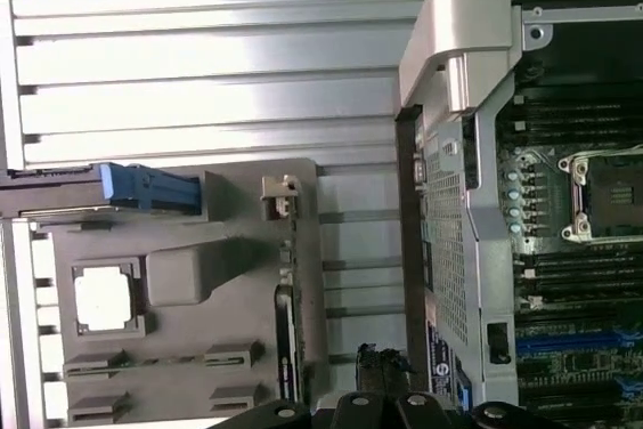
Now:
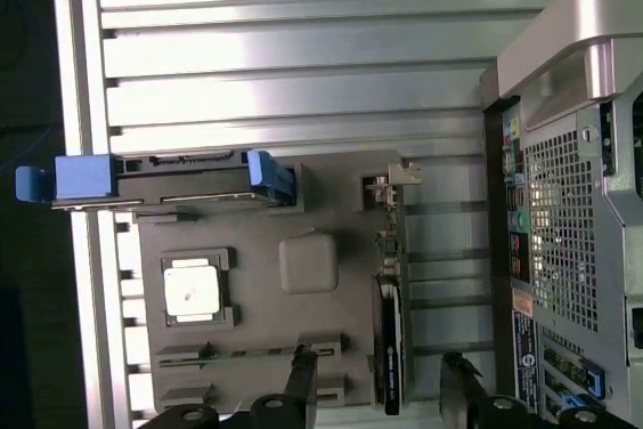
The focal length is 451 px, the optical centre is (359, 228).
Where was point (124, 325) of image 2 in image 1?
[40, 333]
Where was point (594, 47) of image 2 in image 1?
[452, 60]
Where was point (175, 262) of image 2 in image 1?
[86, 271]
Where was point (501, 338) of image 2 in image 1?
[414, 347]
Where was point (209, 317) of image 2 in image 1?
[121, 326]
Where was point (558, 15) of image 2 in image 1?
[423, 27]
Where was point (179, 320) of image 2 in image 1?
[91, 328]
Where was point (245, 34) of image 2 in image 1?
[161, 43]
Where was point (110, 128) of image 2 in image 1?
[24, 135]
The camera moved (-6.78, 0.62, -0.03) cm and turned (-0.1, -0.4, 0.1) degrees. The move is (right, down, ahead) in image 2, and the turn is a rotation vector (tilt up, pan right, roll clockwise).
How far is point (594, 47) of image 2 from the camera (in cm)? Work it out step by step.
Match in image 1: (452, 60)
Lens distortion: small
Without the rotation = (452, 60) rotated by (0.1, 0.4, -0.1) degrees = (455, 59)
Parallax in x = 455 - 594 = -139 px
Pixels from centre = 455 - 359 = 96 px
Depth = (focal length * move right - pixels from centre * move ahead) / parallax = (451 * (-6.78) - 96 * (-0.03)) / (-139) = (-3057.78 - (-2.88)) / (-139) = -3054.9 / (-139) = 22.0 cm
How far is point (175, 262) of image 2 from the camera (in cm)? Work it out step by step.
Match in image 1: (86, 271)
Lens distortion: small
Without the rotation = (86, 271) rotated by (0.1, 0.4, -0.1) degrees = (90, 270)
Parallax in x = 90 - 175 = -85 px
Pixels from centre = 90 - 359 = -269 px
Depth = (focal length * move right - pixels from centre * move ahead) / parallax = (451 * (-6.78) - (-269) * (-0.03)) / (-85) = (-3057.78 - 8.07) / (-85) = -3065.85 / (-85) = 36.1 cm
